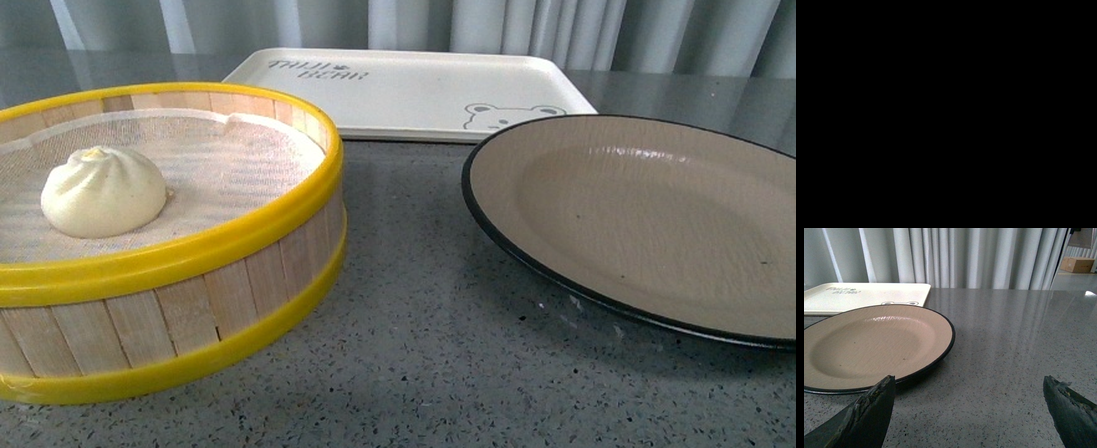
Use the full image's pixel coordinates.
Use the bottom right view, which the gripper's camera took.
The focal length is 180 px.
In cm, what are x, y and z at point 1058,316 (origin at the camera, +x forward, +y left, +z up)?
(45.0, -26.9, 5.7)

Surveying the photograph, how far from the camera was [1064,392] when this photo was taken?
0.271 ft

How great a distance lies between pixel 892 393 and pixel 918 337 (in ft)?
0.698

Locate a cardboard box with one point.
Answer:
(1078, 265)

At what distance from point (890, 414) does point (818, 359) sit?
21.2cm

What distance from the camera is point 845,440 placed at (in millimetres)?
61

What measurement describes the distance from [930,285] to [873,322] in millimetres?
347

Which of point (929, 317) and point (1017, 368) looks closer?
point (1017, 368)

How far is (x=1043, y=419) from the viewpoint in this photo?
0.648 ft

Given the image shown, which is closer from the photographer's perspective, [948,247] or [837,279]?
[948,247]

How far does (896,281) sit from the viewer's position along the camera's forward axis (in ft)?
2.296

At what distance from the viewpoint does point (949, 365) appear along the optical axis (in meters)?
0.276

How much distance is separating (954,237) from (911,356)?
1.535ft

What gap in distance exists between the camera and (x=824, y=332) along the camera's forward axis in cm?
28.5

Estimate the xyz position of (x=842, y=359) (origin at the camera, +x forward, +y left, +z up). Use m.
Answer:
(0.261, 0.156, -0.027)

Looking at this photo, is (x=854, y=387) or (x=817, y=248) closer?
(x=854, y=387)

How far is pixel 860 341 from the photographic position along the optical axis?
0.300 metres

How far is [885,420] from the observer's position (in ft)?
0.289
